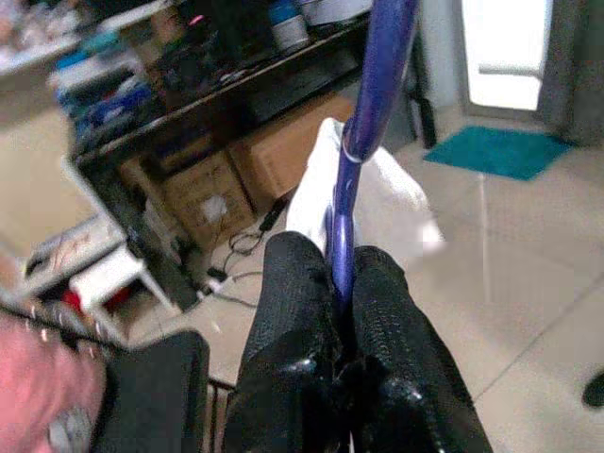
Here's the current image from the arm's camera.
### What's the difference between how far the point at (112, 112) is and how far the point at (84, 410) is from the camera in cm?
63.9

### Estimate the camera's range to the point at (158, 372). (in cm)
76.9

### how far away is the point at (569, 397) from the camera in this shot
(in cm)
78.2

### Camera distance of the point at (342, 245) in cm?
8.5

### Camera distance of the point at (328, 277) in cm?
7.9

